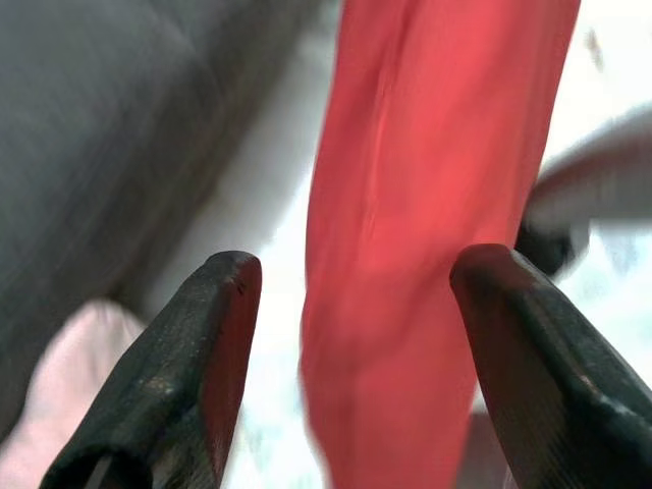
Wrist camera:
(1) Find the distance between point [588, 290] and the camera. Give it in inches. Just the number.
Solution: 27.7
(2) Find the depth of point [391, 30]. Give it in inches. Just the number.
Solution: 4.0
(3) Can you tell how far point [4, 369] is from the camera in inches? Just the number.
Solution: 14.6
(4) what depth is the red pillow at [408, 204] at
Give it in inches. Just the number.
Solution: 4.1
(5) Tell me: point [154, 95] or point [463, 233], which is nearer the camera?
Solution: point [463, 233]
(6) Say how far the red pillow at [408, 204] is from point [463, 233]. Give it in inches. Just the number.
Solution: 0.6
(7) 2.2 in: is point [432, 296] farther than that from the camera? (Y/N)
Solution: Y.
